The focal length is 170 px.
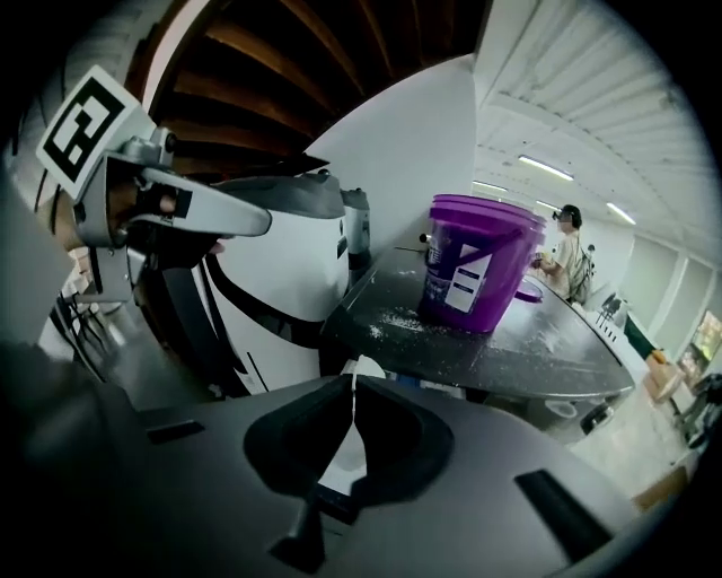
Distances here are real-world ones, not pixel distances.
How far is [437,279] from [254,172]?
536 millimetres

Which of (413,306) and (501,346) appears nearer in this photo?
(501,346)

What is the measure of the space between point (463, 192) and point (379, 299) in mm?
1475

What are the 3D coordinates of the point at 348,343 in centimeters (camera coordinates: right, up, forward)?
(-0.9, -5.7, 18.6)

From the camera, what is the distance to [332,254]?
0.47m

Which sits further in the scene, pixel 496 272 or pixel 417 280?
pixel 417 280

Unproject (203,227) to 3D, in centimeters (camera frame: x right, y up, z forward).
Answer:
(-10.7, 4.6, 9.1)

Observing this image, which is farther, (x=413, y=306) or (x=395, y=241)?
(x=395, y=241)

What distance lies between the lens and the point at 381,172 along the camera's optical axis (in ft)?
4.04

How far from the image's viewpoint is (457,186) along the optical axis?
1142 mm

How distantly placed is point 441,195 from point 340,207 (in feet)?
1.33

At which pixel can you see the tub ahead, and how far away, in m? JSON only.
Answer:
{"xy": [475, 265], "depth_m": 0.171}

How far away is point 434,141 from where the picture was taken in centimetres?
101.1

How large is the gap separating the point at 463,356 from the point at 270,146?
67.81 inches

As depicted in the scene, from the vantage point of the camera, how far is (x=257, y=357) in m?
0.46

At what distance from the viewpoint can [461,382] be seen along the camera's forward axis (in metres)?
0.14

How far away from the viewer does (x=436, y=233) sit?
0.696 feet

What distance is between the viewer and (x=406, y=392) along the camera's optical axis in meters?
0.08
